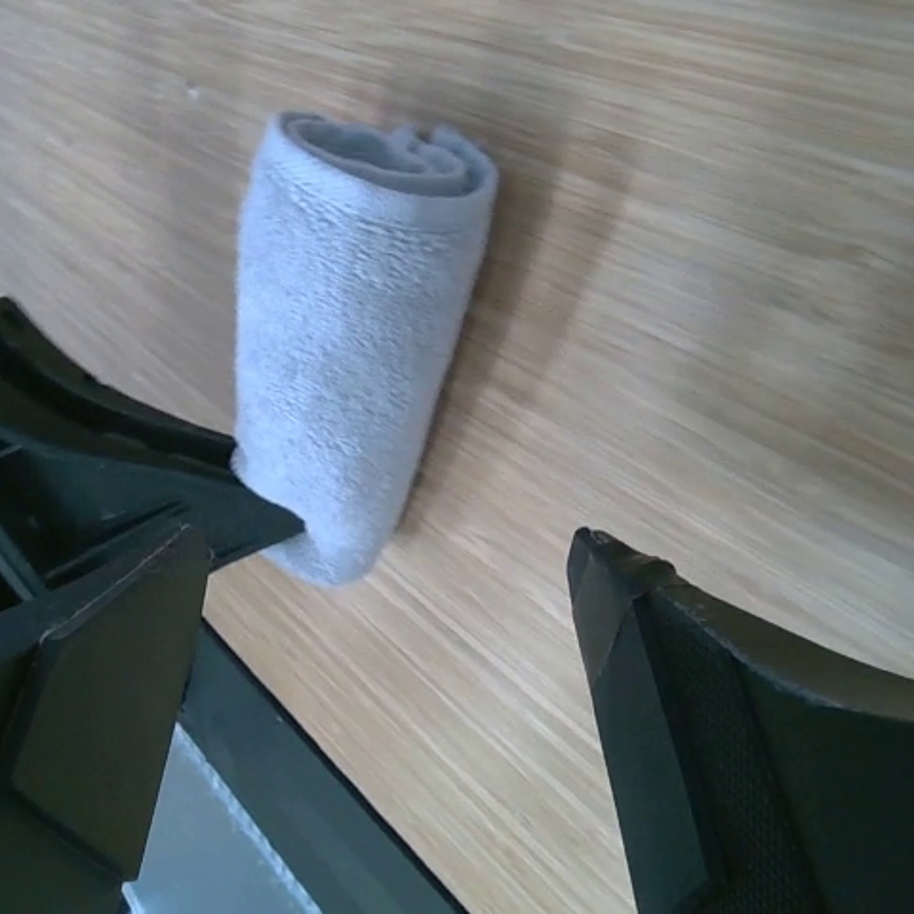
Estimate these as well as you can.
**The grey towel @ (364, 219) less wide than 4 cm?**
No.

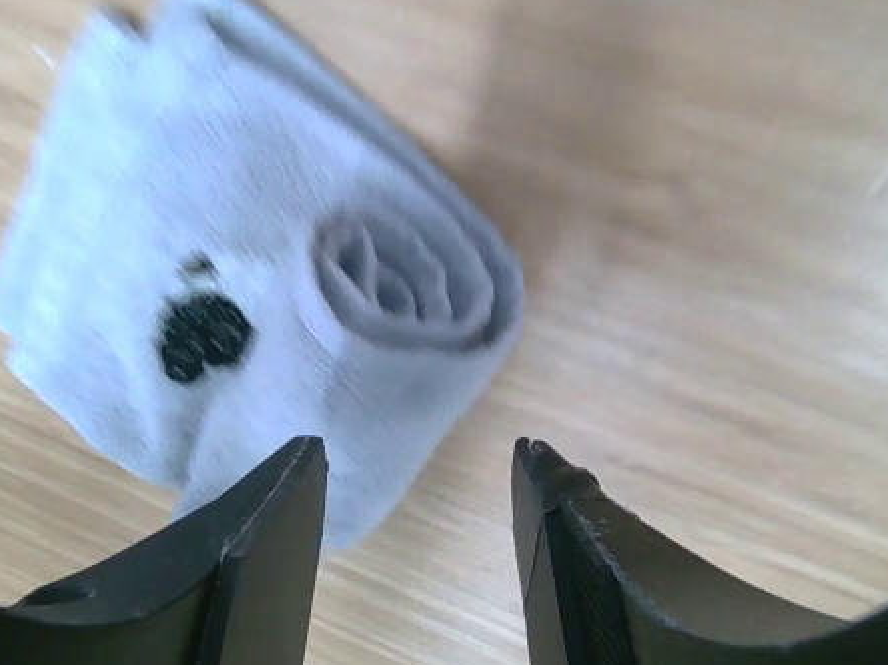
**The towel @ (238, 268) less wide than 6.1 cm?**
No.

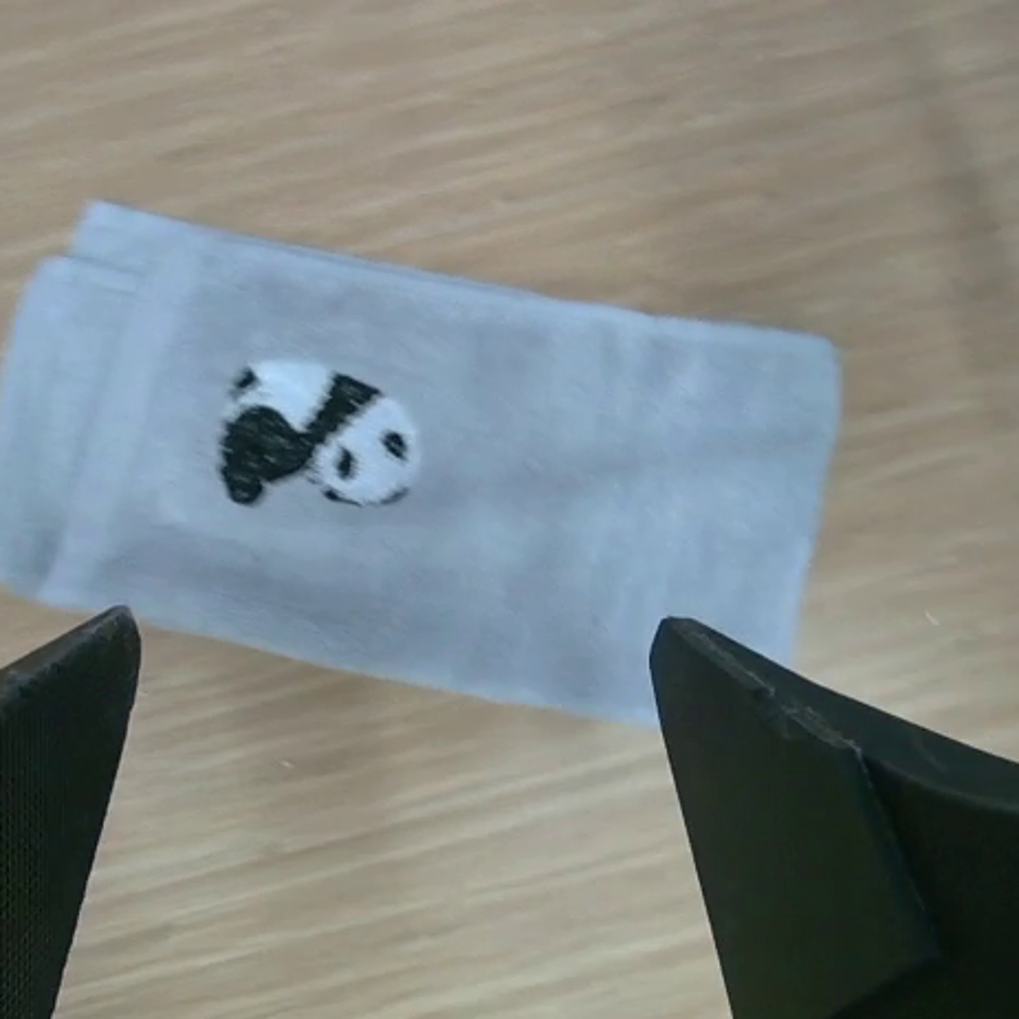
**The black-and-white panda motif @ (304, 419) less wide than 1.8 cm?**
No.

